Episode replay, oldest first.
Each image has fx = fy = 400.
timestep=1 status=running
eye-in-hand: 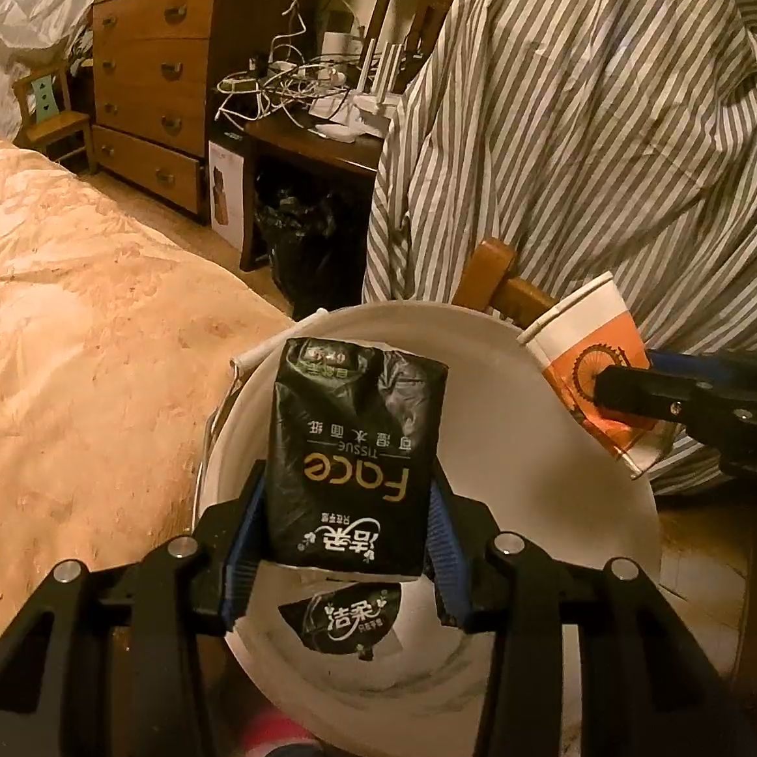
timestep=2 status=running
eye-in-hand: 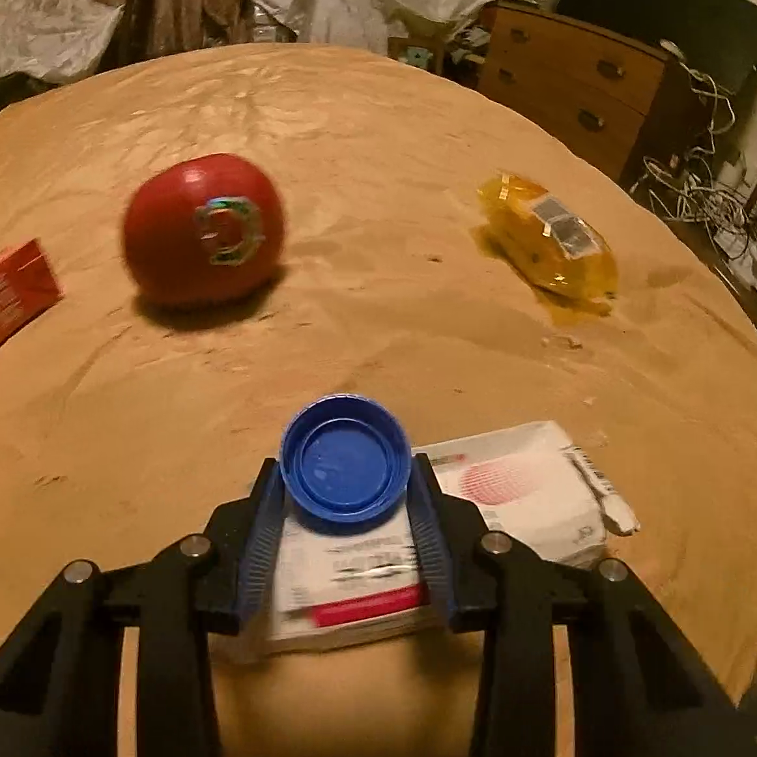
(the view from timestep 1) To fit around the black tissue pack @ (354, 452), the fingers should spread 4 centimeters.
